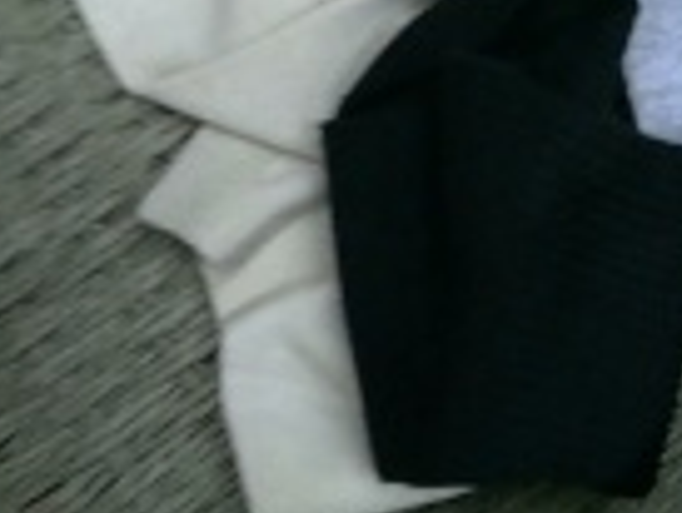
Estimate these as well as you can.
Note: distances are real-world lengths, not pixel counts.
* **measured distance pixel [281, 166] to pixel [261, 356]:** 4.4 cm
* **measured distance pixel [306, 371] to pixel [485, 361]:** 4.6 cm
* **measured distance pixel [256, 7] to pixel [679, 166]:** 9.8 cm
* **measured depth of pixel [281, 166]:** 25.2 cm
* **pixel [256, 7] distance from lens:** 25.0 cm
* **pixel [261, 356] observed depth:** 24.8 cm
